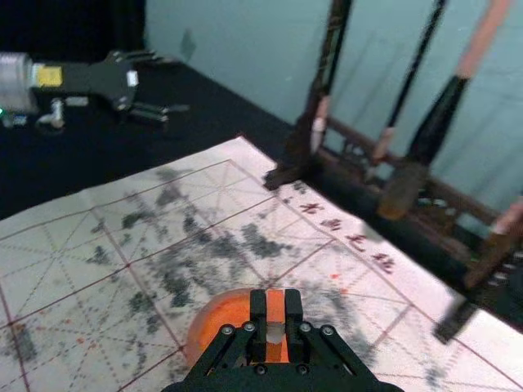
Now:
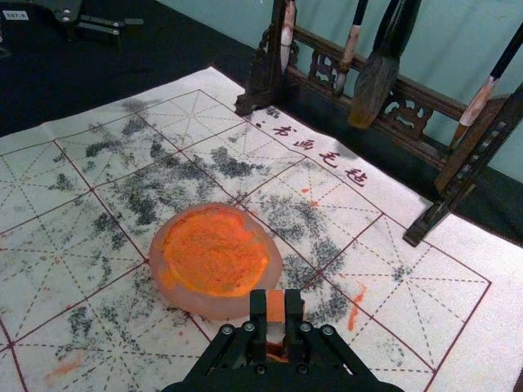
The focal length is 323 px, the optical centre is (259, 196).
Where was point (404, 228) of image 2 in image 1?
[435, 323]
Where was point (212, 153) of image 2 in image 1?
[242, 230]
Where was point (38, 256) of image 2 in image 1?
[75, 337]
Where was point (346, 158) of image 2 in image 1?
[373, 242]
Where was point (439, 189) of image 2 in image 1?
[469, 285]
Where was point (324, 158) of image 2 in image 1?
[351, 240]
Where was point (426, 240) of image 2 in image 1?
[457, 338]
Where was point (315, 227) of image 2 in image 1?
[345, 318]
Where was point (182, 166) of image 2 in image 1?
[214, 243]
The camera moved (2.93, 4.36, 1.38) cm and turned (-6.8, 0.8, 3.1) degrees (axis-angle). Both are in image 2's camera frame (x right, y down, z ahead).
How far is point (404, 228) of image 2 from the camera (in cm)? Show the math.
Same point in image 1: (435, 323)
Lens distortion: small
Corrected for the turn = (435, 323) rotated by (6.8, -0.8, -3.1) degrees = (428, 271)
Shift in y = 271 - 228 = 43 px
Pixels from centre = 271 - 196 = 75 px
Depth = (focal length * move down - pixels from centre * move ahead) / shift = (323 * 4.36 - 75 * 1.38) / 43 = (1408.28 - 103.5) / 43 = 1304.78 / 43 = 30.3 cm
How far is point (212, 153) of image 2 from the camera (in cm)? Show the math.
Same point in image 1: (242, 230)
Lens distortion: small
Corrected for the turn = (242, 230) rotated by (6.8, -0.8, -3.1) degrees = (238, 193)
Shift in y = 193 - 153 = 40 px
Pixels from centre = 193 - 196 = -3 px
Depth = (focal length * move down - pixels from centre * move ahead) / shift = (323 * 4.36 - (-3) * 1.38) / 40 = (1408.28 - (-4.14)) / 40 = 1412.42 / 40 = 35.3 cm
